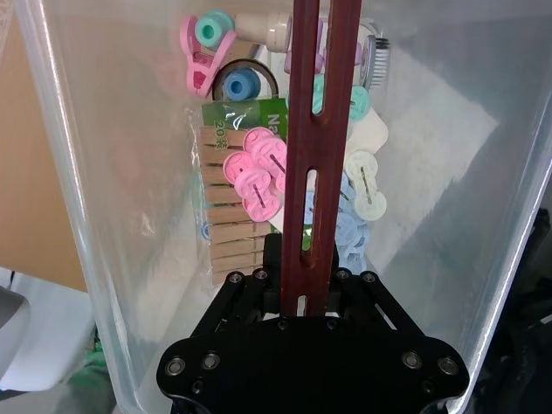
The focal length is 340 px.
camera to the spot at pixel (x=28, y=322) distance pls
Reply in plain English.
Estimated at 53.3 centimeters.
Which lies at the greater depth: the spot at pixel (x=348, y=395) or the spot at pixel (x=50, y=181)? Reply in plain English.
I'd go with the spot at pixel (x=50, y=181).
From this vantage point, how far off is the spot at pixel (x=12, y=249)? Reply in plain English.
I'd estimate 44.8 centimeters.
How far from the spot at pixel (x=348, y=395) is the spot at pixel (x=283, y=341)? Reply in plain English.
They're about 2.7 centimeters apart.
